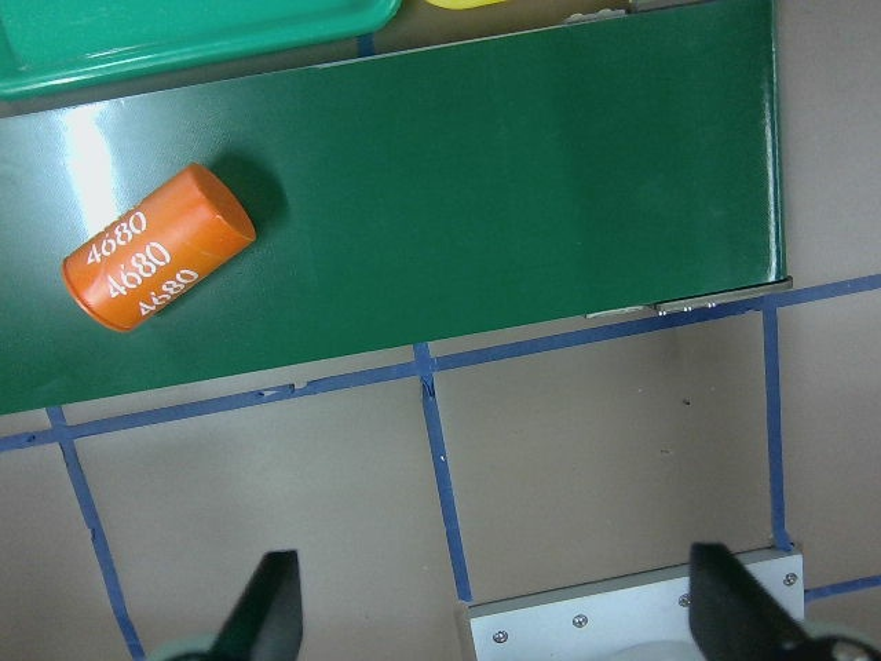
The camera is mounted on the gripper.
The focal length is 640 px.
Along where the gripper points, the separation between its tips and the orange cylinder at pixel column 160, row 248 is 16 centimetres.
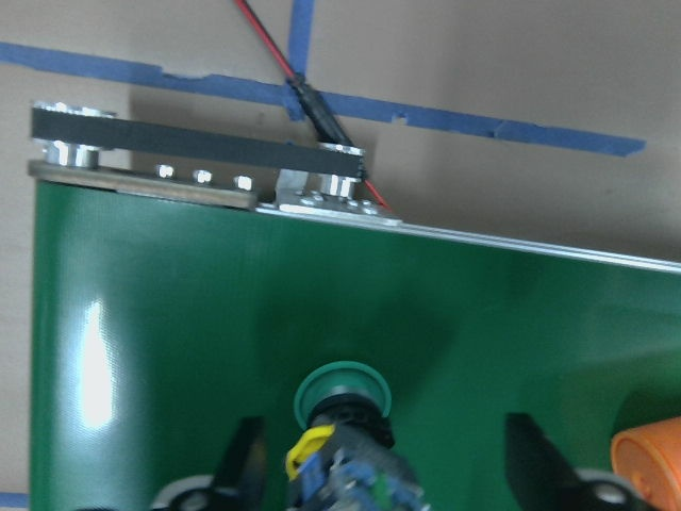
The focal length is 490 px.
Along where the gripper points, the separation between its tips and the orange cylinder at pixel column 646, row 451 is 3 centimetres.
